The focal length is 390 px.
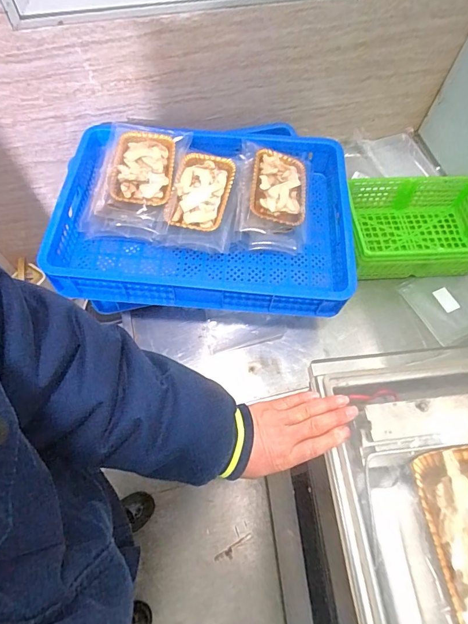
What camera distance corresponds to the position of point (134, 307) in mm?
910

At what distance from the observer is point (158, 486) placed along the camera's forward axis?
47.38 inches

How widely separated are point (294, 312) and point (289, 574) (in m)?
0.776

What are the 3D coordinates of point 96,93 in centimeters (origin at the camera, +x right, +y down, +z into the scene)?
(-31.8, -50.6, 88.8)

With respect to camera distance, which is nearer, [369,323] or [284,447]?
[284,447]

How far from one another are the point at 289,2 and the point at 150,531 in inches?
53.83

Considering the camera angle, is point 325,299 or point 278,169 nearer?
point 325,299

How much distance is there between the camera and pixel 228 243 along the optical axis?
2.653ft

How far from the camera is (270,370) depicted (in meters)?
0.877

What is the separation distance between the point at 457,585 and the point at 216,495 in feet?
2.876

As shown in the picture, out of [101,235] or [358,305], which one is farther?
[358,305]

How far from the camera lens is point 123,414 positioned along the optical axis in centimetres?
34.4

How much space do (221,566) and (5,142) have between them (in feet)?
4.069

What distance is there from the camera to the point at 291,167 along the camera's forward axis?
0.879 m

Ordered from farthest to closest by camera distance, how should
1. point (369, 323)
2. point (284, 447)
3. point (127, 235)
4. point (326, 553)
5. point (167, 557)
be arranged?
point (167, 557) > point (369, 323) > point (127, 235) > point (326, 553) > point (284, 447)

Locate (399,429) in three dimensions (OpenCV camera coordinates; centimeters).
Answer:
(19.0, 13.4, 45.9)

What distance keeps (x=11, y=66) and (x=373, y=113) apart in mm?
897

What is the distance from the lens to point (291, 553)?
112.8 centimetres

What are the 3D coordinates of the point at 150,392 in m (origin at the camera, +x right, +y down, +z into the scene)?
(-0.075, 0.072, 0.363)

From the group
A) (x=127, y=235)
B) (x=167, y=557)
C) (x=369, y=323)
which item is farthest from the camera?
(x=167, y=557)

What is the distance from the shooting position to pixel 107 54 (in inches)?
32.13

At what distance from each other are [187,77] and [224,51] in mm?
103

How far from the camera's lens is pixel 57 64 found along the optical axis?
2.652 feet
